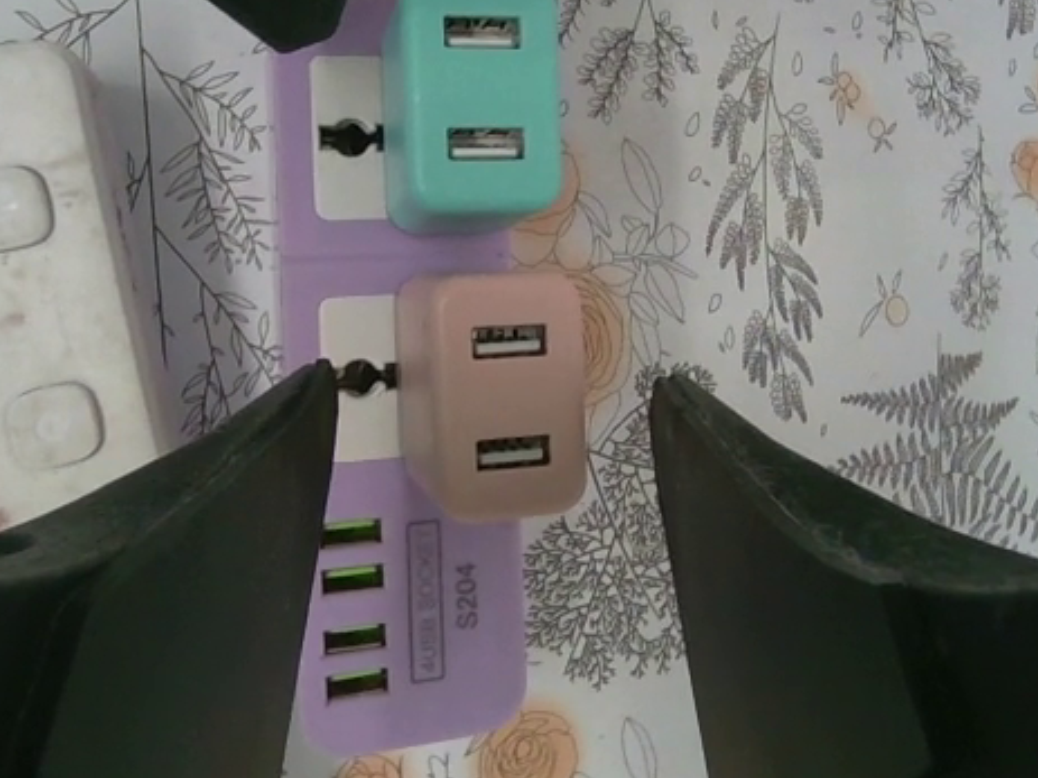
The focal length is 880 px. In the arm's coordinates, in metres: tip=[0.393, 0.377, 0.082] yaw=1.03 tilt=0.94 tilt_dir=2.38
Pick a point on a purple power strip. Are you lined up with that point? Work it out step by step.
Purple power strip: pixel (445, 606)
Where the gripper would land if lowered straight down: (491, 390)
Gap right in the image ~ 0.001 m
Gap up in the image ~ -0.048 m
Image right, in the arm's axes = (cos(yaw), sin(yaw)) = (cos(1.03), sin(1.03)) = (0.515, 0.857)
Image up, in the arm's axes = (-sin(yaw), cos(yaw)) = (-0.857, 0.515)
Move = gap right * image right + gap up * image up = 0.001 * (0.515, 0.857) + (-0.048) * (-0.857, 0.515) = (0.042, -0.024) m
New position = tip + move = (0.393, 0.377) + (0.042, -0.024) = (0.435, 0.353) m
Distance to move = sqrt(0.042**2 + (-0.024)**2) = 0.048 m
Lined up (within 0.02 m)? 0.048 >= 0.02, so no
